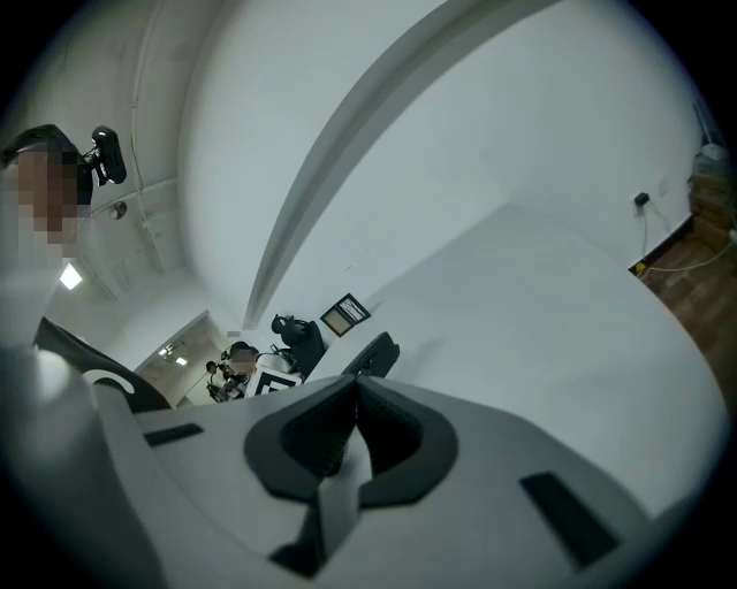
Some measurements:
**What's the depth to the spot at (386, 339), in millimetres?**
Around 295 mm.

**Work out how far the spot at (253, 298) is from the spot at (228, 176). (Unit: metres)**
Looks like 1.161 m.

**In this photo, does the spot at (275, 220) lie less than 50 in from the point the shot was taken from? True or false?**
True.

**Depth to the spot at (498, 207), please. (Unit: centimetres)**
Maybe 55.2 cm.

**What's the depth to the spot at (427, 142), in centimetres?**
About 52.5 cm.

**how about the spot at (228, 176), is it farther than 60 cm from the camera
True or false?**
True.

